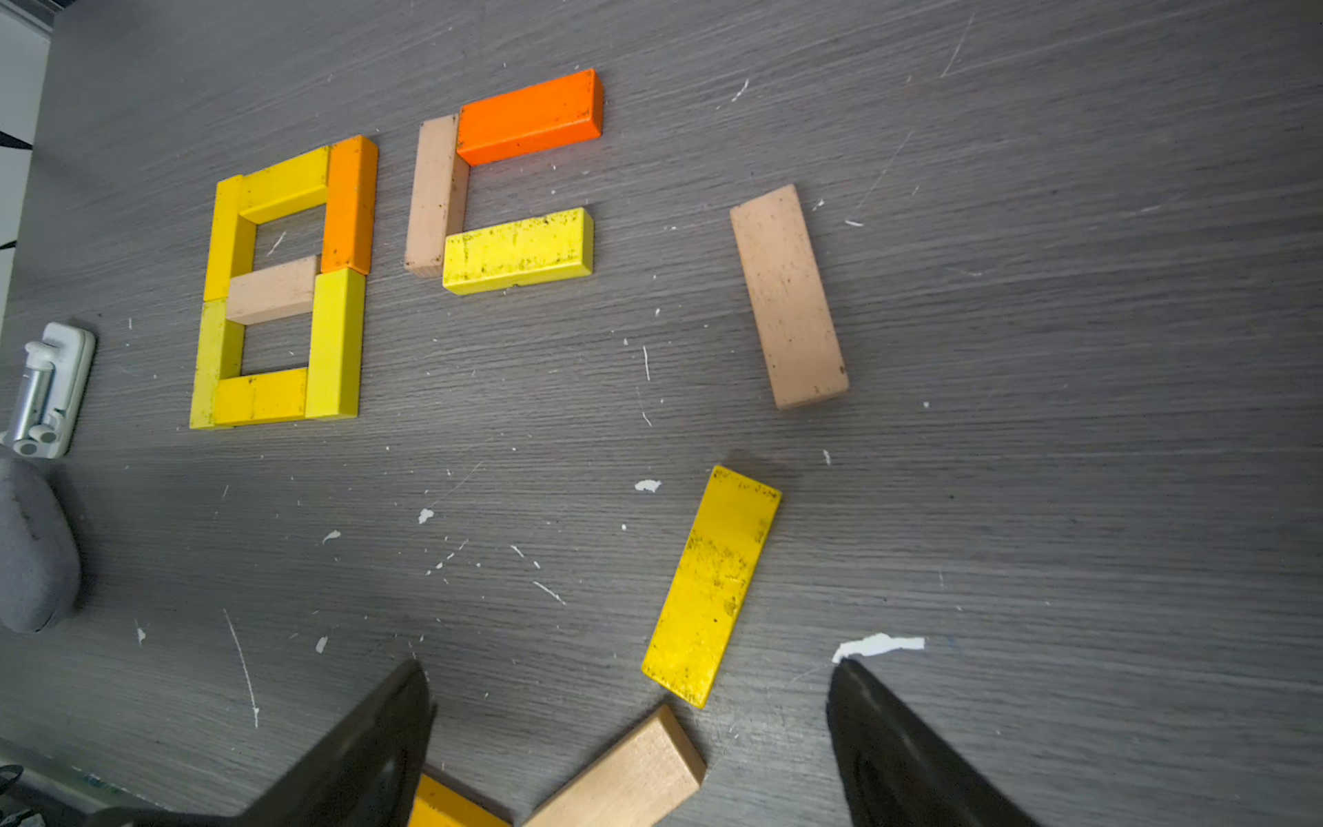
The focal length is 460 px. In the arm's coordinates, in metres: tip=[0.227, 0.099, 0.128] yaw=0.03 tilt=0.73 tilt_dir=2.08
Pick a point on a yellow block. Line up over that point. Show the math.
Yellow block: at (711, 584)
Where the gripper would land: (739, 591)
Gap right in the picture ≈ -0.012 m
Gap up in the picture ≈ 0.001 m
Picture right, in the arm's axes = (cos(yaw), sin(yaw)) = (cos(0.03), sin(0.03)) = (1.000, 0.030)
Picture up, in the arm's axes = (-sin(yaw), cos(yaw)) = (-0.030, 1.000)
Move = gap right × picture right + gap up × picture up = -0.012 × (1.000, 0.030) + 0.001 × (-0.030, 1.000) = (-0.012, 0.001) m
New position = tip + move = (0.227, 0.099) + (-0.012, 0.001) = (0.215, 0.100) m
Length of the move = √((-0.012)² + 0.001²) = 0.012 m
Lined up before the move (within 0.02 m)? 0.012 < 0.02, so yes
